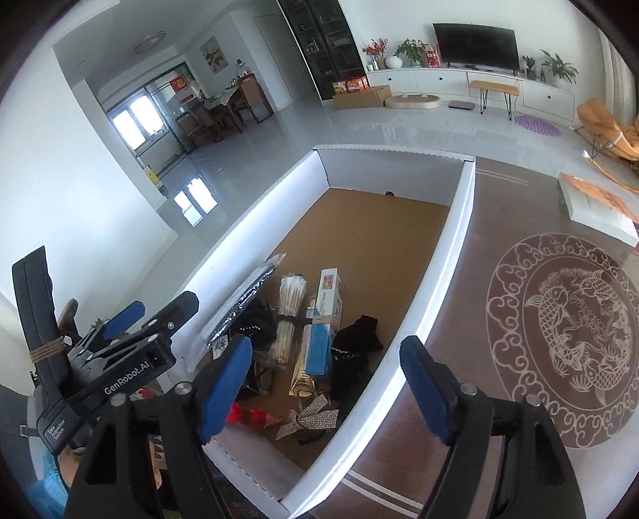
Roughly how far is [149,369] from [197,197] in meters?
2.769

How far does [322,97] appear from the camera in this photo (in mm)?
2837

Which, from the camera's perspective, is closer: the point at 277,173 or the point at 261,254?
the point at 261,254

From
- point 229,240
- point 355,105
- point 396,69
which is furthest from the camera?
point 355,105

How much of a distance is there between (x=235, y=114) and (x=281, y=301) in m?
4.382

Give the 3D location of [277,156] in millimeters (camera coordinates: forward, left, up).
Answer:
(2242, 456, 1181)

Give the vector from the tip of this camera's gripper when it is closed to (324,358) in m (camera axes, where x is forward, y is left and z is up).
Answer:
(0.131, 0.000, -0.056)

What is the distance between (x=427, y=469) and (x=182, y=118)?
555.4 centimetres

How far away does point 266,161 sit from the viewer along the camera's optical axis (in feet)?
7.449

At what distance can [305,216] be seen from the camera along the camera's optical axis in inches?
19.32

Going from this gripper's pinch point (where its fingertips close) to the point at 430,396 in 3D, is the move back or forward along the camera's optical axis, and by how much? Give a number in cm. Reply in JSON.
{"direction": "back", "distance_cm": 5.4}

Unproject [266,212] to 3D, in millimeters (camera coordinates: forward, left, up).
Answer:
(410, 99, 107)

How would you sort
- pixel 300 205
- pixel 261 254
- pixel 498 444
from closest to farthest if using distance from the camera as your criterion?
1. pixel 498 444
2. pixel 261 254
3. pixel 300 205

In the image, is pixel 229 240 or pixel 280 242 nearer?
pixel 229 240

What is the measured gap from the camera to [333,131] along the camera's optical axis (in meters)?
2.181

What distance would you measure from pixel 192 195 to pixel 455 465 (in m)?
3.114

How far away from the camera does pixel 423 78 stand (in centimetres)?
186.4

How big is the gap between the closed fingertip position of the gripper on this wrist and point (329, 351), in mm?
156

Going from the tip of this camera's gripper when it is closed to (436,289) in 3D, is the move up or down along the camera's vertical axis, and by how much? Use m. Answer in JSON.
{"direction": "up", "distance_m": 0.023}

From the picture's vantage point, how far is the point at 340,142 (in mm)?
1957

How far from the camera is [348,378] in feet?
0.857

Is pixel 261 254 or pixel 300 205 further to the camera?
pixel 300 205

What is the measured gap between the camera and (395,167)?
1.253ft

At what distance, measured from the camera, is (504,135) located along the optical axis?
131.7 cm

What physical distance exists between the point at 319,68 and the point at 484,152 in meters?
2.566

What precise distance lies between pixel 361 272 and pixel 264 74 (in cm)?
453.6

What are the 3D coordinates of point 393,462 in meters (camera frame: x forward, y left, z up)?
(0.199, -0.076, -0.202)
